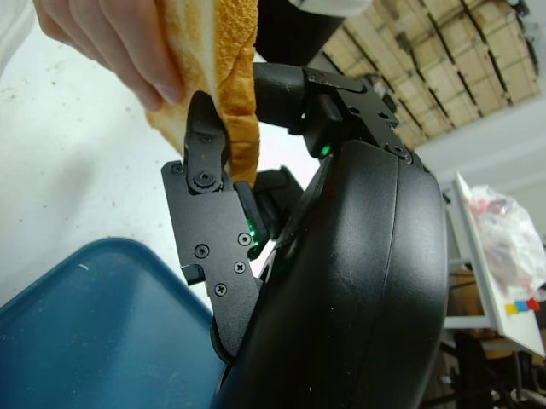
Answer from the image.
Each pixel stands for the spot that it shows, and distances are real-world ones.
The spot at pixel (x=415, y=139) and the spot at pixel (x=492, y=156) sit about 0.93 m from each other.
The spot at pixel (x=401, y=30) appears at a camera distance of 2.83 m.
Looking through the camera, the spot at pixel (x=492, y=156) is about 3.26 m away.
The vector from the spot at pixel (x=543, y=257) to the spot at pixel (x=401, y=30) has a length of 2.63 m.
